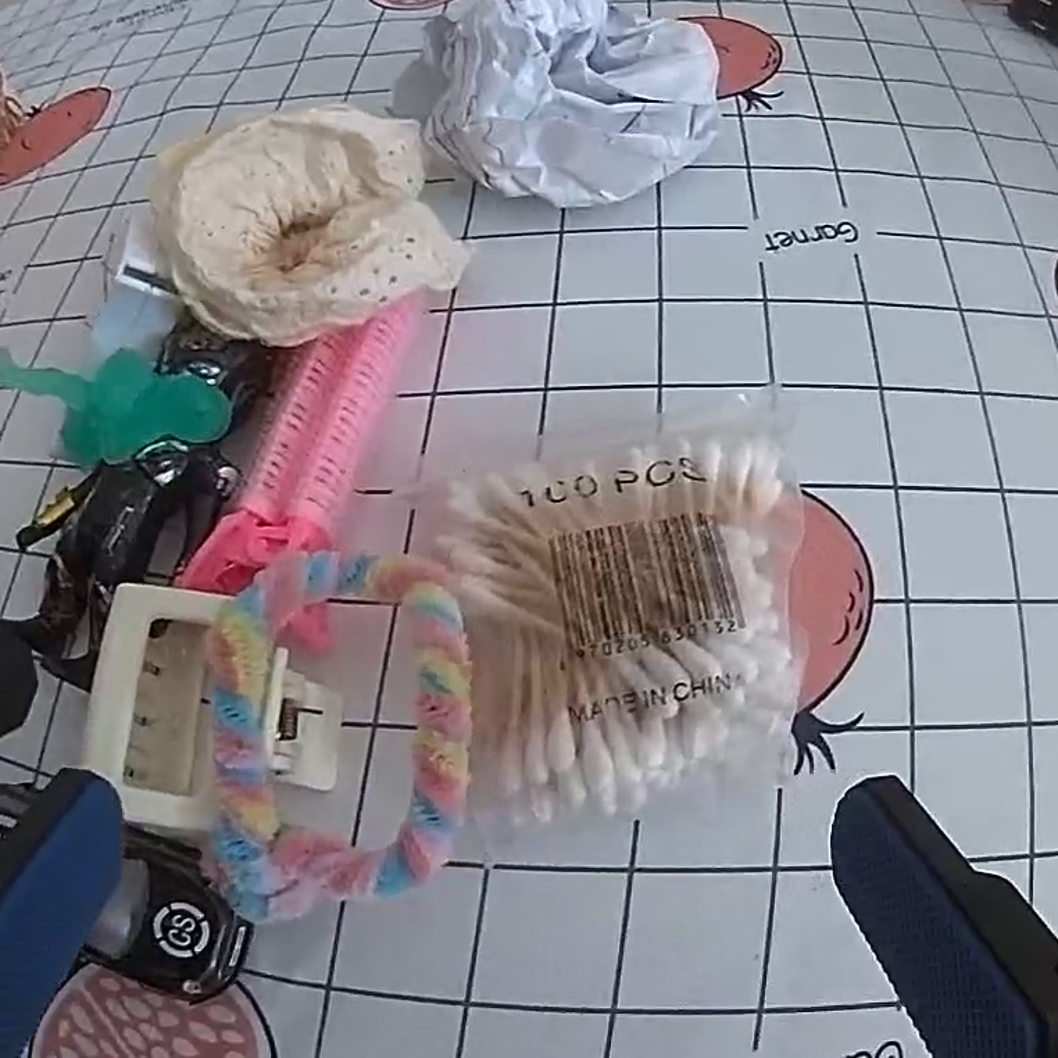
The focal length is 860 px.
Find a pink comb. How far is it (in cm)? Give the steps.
Position in the image: (335, 390)
Opposite edges: (268, 424), (357, 469)
Size in the image = √((357 - 268)² + (469 - 424)²) = 100 px
Physical size ≈ 2.4 cm
Distance from the camera = focal length × physical size / size in the image = 860 × 2.4 / 100 = 20.6 cm
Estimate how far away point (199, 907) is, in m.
0.154
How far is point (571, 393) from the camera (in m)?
0.215
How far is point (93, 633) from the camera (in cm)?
19.0
